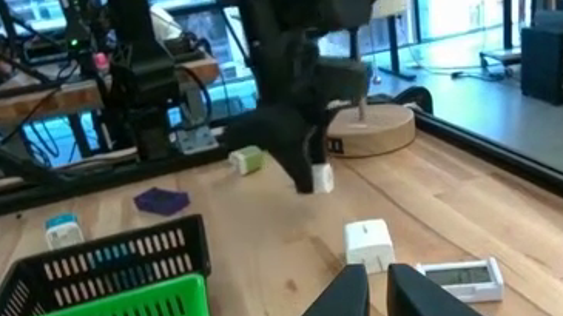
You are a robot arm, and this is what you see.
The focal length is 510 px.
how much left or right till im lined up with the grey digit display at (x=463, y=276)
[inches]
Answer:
My estimate is 3.2 inches to the right.
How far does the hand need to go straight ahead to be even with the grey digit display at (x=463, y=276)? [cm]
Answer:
About 23.7 centimetres.
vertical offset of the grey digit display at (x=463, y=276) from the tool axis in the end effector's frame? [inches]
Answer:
The gripper should go 4.9 inches down.
